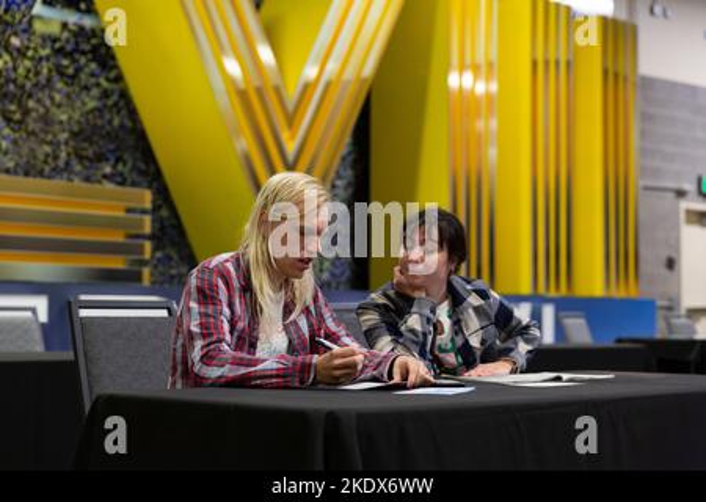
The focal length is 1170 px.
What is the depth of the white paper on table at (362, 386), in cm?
214.3
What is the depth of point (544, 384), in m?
2.299
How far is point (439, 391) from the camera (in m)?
2.056
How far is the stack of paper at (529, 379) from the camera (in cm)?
244.7
